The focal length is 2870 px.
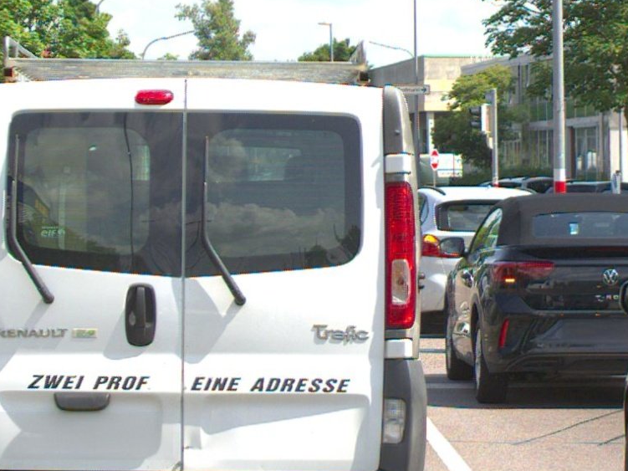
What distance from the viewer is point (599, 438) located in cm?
1795

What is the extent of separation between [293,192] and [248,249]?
7.28 ft

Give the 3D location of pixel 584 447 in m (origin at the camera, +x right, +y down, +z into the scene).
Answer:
(1.64, 1.27, 17.40)

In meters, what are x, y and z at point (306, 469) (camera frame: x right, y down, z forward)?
(-0.03, 0.86, 10.56)

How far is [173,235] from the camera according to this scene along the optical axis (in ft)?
41.7

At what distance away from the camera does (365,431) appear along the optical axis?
1058 cm

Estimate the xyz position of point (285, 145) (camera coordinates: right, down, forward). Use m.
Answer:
(-0.11, -0.33, 10.53)

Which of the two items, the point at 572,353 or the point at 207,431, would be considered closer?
the point at 207,431

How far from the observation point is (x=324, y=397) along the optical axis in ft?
34.5

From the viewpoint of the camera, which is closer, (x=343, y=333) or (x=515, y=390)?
(x=343, y=333)

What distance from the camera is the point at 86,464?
1049 cm

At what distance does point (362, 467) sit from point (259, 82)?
6.27 feet

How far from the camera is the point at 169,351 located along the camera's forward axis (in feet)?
34.2

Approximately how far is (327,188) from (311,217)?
0.52 feet

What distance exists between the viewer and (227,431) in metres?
10.5

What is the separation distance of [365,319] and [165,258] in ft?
2.52

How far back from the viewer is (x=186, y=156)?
1061 centimetres

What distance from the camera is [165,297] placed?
34.4 ft

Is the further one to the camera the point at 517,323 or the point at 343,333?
the point at 517,323

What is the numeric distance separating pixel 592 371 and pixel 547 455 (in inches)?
120

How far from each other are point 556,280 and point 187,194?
31.7ft
